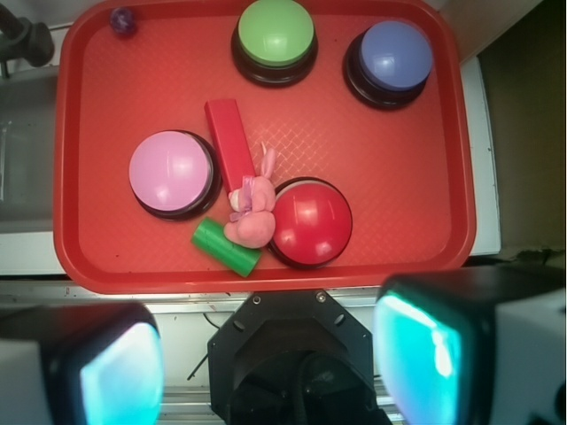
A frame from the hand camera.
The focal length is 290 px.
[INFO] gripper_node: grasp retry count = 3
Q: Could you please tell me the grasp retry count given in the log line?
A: 3 retries
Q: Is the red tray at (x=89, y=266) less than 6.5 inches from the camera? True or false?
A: False.
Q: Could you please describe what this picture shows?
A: A gripper's view looks down on a tray holding four round colored buttons, a small plush toy, a couple of blocks and a small dark purple ball-like object.
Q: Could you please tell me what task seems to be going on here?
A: Possibly picking up objects or pressing buttons
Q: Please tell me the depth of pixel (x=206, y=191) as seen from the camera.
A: Maybe 10 inches.
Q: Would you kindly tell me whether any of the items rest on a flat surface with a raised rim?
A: Yes, they do.
